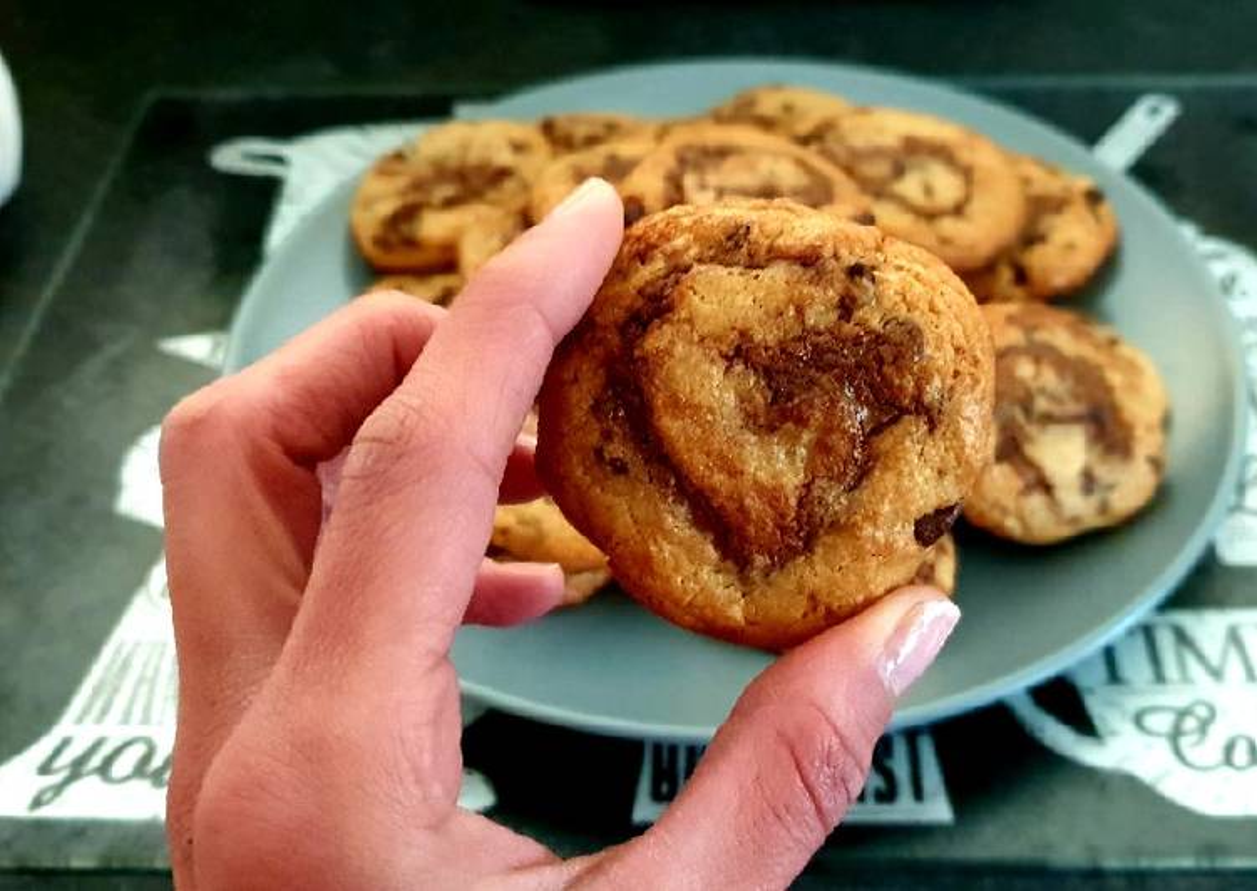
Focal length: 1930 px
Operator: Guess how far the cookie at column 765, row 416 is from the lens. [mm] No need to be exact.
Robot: Approximately 306 millimeters.
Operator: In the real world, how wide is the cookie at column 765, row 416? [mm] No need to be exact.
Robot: Approximately 72 millimeters.
